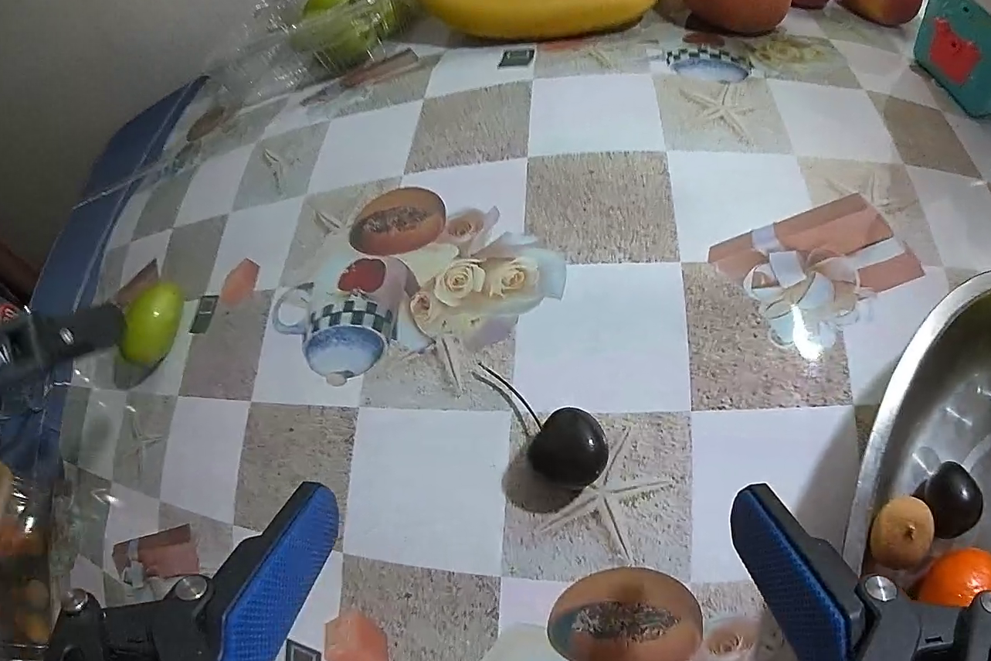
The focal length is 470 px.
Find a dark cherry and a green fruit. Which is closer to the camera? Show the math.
Dark cherry: at (569, 454), depth ≈ 15.0 cm
Green fruit: at (153, 318), depth ≈ 21.3 cm
Comparison: 15.0 < 21.3
Closer: dark cherry
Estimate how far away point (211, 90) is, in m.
0.362
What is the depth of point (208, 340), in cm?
22.7
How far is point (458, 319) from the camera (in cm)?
19.7
